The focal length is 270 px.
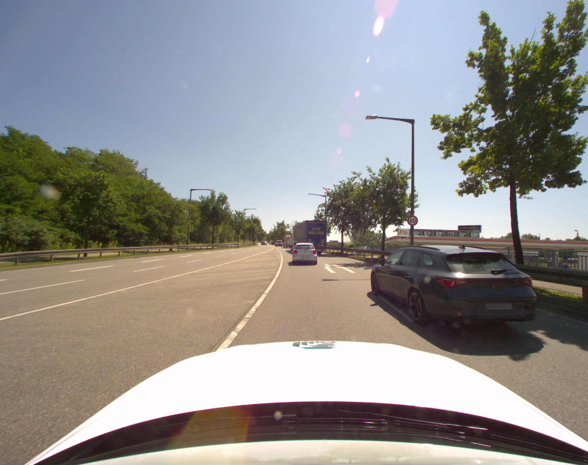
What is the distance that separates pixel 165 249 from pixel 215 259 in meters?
17.5

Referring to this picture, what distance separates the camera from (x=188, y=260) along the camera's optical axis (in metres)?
23.0

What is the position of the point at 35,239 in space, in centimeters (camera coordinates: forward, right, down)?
(2292, -2085, 57)

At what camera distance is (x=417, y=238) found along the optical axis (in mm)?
37278

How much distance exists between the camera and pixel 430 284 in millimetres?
4360

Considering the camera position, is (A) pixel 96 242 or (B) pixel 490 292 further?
(A) pixel 96 242

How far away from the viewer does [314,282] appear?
988cm

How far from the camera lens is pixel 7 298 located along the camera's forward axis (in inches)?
306

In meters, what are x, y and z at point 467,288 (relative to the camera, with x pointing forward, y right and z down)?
(3.76, 2.58, 0.82)

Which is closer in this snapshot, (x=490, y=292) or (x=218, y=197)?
(x=490, y=292)

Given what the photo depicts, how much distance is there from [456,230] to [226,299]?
3976cm

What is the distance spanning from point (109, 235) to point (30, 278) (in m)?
21.0

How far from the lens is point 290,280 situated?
409 inches

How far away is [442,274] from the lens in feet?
13.5

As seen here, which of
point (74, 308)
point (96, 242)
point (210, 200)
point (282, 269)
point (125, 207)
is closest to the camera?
point (74, 308)

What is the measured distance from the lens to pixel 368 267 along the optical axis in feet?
51.5

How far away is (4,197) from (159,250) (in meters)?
12.1

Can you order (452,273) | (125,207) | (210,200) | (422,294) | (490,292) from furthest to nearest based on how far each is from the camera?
(210,200) → (125,207) → (422,294) → (452,273) → (490,292)

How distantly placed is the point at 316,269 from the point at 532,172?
393 inches

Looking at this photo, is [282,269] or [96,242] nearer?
[282,269]

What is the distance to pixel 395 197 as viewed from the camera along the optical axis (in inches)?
696

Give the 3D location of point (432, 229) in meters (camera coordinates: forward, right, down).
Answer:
(37.77, 20.35, -0.34)

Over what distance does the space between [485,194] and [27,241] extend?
29.8 meters
